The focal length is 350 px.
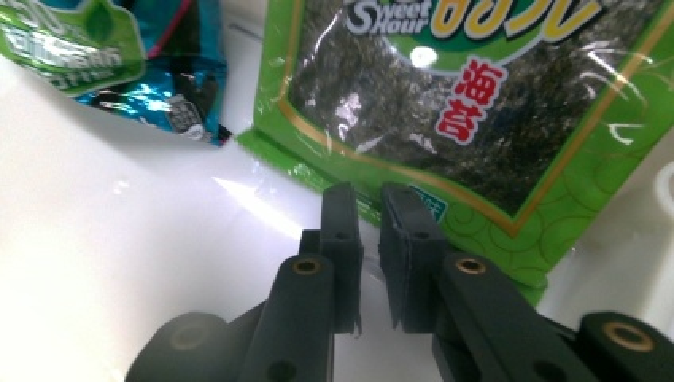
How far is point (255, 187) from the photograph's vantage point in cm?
12.9

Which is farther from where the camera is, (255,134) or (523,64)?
(255,134)

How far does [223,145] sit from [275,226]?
0.042 m

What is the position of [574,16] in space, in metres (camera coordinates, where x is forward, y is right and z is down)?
(0.073, 0.051, -0.037)

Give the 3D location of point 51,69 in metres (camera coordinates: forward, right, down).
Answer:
(0.109, -0.091, -0.039)

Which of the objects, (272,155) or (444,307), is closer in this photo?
(444,307)

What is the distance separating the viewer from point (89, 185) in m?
0.142

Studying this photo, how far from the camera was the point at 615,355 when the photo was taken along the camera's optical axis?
50 mm

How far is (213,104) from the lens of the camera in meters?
0.139

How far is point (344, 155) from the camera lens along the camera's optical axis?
9.8 cm

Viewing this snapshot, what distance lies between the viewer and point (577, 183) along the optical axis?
0.272ft

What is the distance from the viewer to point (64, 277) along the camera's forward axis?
0.129 metres

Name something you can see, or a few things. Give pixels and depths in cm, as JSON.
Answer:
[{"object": "blue chips bag", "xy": [158, 80], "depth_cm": 12.6}, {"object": "green seaweed packet", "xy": [477, 96], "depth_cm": 9.0}]

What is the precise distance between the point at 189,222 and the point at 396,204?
82mm

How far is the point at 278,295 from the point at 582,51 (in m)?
0.082

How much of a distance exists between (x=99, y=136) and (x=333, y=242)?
0.432ft

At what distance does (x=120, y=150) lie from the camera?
0.145 m

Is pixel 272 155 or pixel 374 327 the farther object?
pixel 272 155
